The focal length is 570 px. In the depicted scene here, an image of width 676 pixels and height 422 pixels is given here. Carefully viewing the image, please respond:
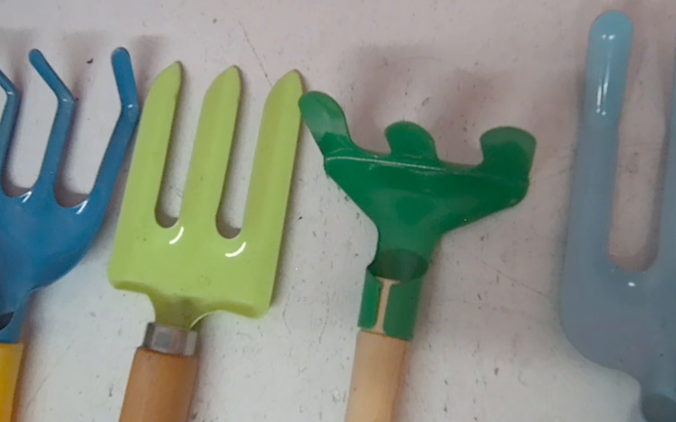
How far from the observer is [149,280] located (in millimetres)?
222

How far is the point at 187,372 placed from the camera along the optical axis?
204 millimetres

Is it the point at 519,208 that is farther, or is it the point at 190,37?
the point at 190,37

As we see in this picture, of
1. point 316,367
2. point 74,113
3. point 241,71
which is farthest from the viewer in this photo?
point 74,113

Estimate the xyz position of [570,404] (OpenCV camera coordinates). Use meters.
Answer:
(0.074, 0.058, 0.179)

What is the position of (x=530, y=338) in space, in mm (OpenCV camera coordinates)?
(63, 39, 185)

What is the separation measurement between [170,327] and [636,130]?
0.567ft

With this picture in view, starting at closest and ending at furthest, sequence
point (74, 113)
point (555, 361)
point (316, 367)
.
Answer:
point (555, 361)
point (316, 367)
point (74, 113)

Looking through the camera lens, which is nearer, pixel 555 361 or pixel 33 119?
pixel 555 361

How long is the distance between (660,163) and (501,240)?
5.5cm

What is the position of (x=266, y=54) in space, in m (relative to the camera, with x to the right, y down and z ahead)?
(-0.028, -0.058, 0.230)

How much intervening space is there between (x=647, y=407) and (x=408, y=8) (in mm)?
149

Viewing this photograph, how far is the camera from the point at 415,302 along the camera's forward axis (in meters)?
0.185

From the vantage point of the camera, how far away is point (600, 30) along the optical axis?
17.9 cm

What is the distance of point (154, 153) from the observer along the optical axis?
0.232 metres

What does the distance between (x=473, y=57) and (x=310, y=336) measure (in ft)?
0.365

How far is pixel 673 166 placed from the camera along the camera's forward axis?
0.176 m

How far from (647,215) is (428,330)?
0.079m

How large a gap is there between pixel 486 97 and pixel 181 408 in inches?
5.86

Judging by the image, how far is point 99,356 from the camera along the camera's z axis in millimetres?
233

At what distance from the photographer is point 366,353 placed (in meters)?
0.182

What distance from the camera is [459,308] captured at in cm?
19.3

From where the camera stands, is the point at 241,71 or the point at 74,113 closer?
the point at 241,71
